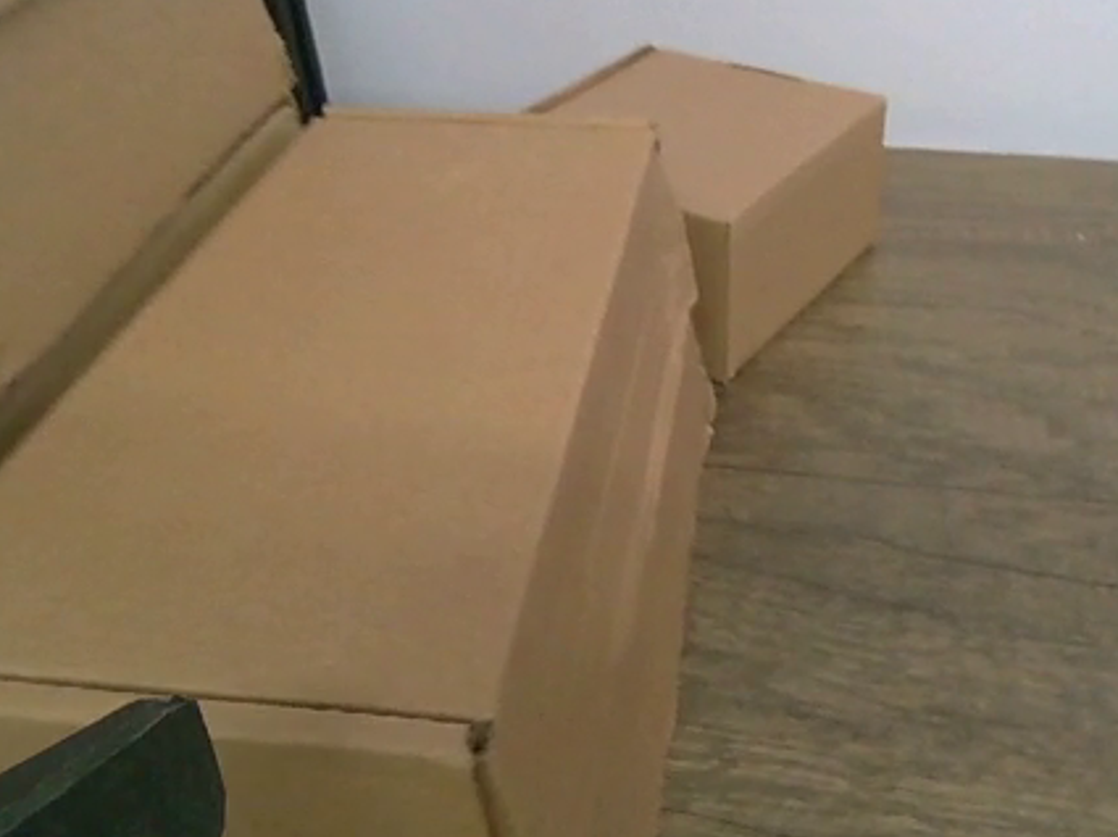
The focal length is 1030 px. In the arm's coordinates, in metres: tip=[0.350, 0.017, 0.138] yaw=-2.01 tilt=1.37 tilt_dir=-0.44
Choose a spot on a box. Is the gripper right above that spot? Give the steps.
Box: at (772, 153)
Where the gripper would land: below the picture
Gap right in the picture ≈ 0.030 m
Gap up in the picture ≈ 0.264 m
Picture right, in the arm's axes = (cos(yaw), sin(yaw)) = (cos(-2.01), sin(-2.01)) = (-0.425, -0.905)
Picture up, in the arm's axes = (-sin(yaw), cos(yaw)) = (0.905, -0.425)
Move = gap right × picture right + gap up × picture up = 0.030 × (-0.425, -0.905) + 0.264 × (0.905, -0.425) = (0.226, -0.139) m
Target = tip + move = (0.350, 0.017) + (0.226, -0.139) = (0.576, -0.122) m
Length of the move = √(0.226² + (-0.139)²) = 0.265 m
Lined up (within 0.02 m)? 0.265 ≥ 0.02, so no
